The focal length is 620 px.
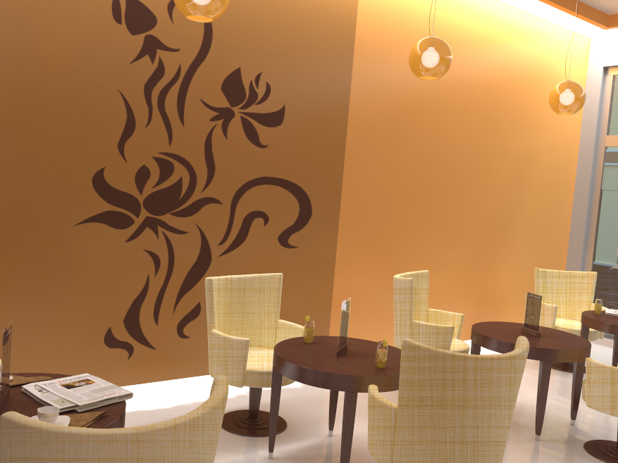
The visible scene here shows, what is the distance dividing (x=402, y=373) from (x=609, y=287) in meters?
6.01

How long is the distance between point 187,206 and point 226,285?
0.72 metres

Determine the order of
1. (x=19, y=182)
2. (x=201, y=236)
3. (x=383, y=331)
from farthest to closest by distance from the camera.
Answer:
(x=383, y=331) → (x=201, y=236) → (x=19, y=182)

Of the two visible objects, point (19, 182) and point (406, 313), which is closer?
point (19, 182)

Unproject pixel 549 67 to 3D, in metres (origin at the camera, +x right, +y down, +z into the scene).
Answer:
(2.89, -1.98, 7.55)

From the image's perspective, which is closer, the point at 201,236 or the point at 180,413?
the point at 180,413

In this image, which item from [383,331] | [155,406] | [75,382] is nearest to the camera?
[75,382]

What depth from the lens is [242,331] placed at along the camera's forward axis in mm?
4600

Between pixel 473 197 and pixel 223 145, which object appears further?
pixel 473 197

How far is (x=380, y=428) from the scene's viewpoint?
3058 millimetres

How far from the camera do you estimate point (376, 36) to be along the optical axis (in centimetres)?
577

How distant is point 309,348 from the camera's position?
12.7 feet

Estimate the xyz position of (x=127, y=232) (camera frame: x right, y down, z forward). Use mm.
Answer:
(-1309, 7, 4476)

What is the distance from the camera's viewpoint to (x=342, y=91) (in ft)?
18.3

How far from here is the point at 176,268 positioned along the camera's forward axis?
4.75 m

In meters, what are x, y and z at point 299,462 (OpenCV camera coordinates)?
(-0.06, 1.41, 3.82)

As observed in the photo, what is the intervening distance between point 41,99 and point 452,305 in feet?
15.3

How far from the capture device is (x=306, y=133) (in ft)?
17.7

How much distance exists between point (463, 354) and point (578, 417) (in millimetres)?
2902

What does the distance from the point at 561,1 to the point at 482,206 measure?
2.37m

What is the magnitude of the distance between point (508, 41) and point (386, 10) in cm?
192

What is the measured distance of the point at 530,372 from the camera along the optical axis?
6359mm

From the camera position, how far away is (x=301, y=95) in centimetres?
531
